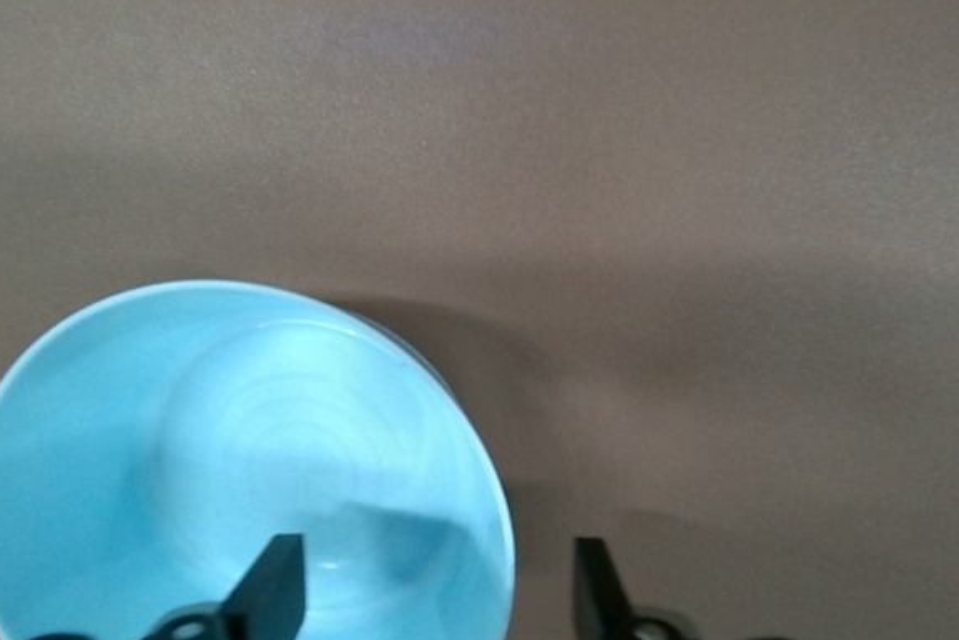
The Euclidean distance from the gripper fingertips to the blue bowl @ [188, 421] is 78 mm.
